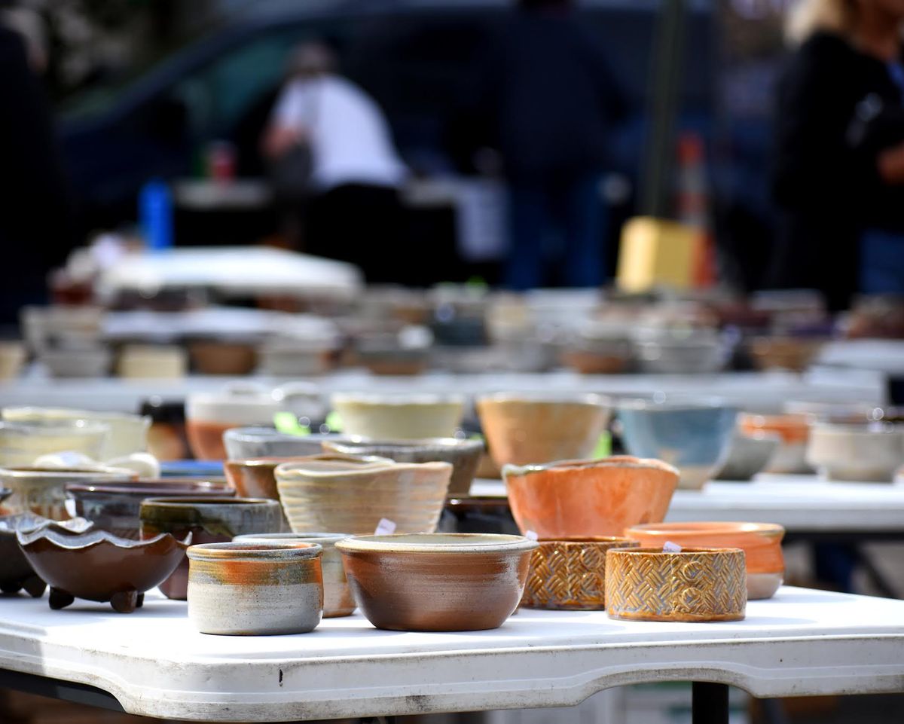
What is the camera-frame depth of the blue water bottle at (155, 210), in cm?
1604.7
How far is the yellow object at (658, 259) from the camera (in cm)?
1393.7
